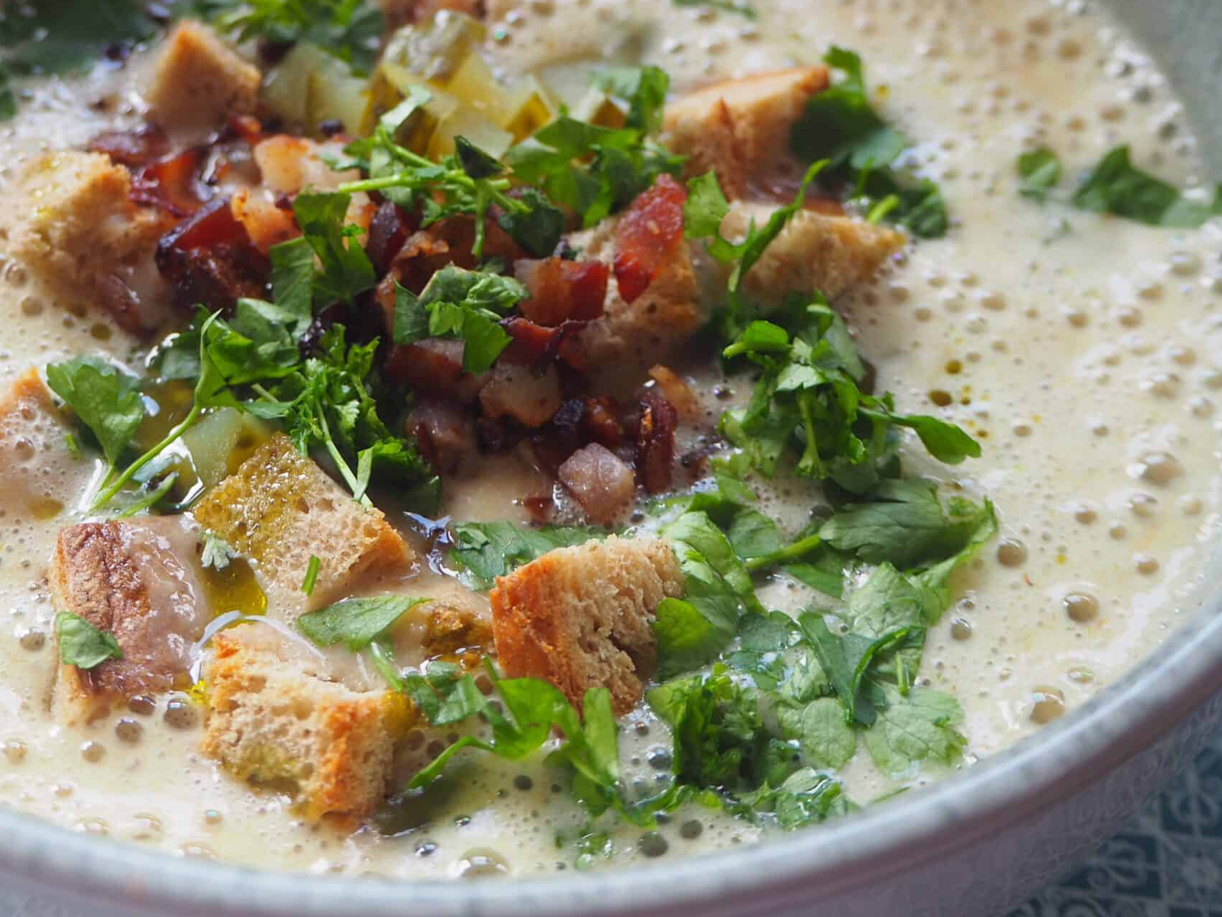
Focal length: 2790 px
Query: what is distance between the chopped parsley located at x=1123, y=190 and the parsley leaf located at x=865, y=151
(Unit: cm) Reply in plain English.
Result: The distance of the chopped parsley located at x=1123, y=190 from the parsley leaf located at x=865, y=151 is about 2.5 cm.
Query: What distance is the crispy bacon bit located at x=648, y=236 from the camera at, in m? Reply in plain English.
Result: From the viewpoint of this photo, the crispy bacon bit located at x=648, y=236 is 0.251 m away.
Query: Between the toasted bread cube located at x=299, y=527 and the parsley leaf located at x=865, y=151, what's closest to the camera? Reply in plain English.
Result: Weighing the toasted bread cube located at x=299, y=527 against the parsley leaf located at x=865, y=151 for camera distance, the nearer is the toasted bread cube.
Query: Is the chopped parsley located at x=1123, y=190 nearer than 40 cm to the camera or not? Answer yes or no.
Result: yes
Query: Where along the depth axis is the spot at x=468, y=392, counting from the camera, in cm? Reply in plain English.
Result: From the viewpoint of this photo, the spot at x=468, y=392 is 24.7 cm away.
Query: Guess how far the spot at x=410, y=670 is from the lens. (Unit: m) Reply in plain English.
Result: The distance from the camera to the spot at x=410, y=670 is 0.232 m.
